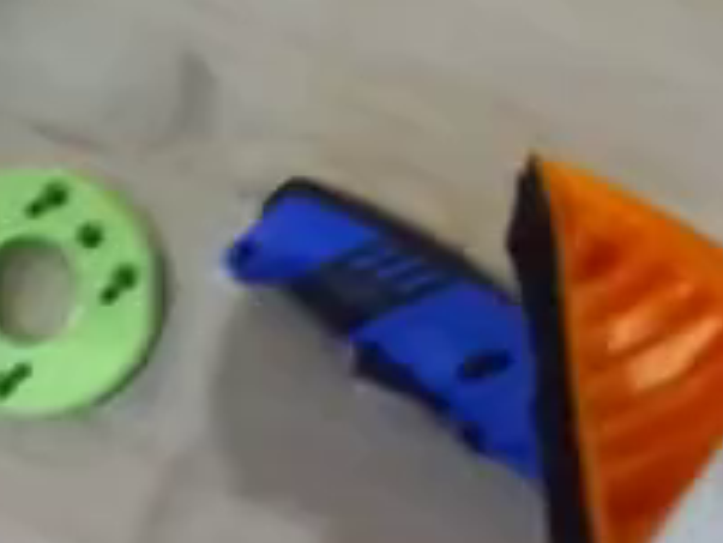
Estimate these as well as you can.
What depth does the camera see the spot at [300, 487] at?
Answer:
Approx. 47.2 cm.
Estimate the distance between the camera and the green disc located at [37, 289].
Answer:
Approx. 47.0 cm.
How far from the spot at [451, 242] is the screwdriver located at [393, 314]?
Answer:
Approx. 5.2 cm.
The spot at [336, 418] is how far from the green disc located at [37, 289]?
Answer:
Approx. 11.6 cm.
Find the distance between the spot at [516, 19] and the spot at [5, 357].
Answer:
Approx. 22.1 cm.
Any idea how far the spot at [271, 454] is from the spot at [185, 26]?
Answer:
Approx. 15.9 cm.
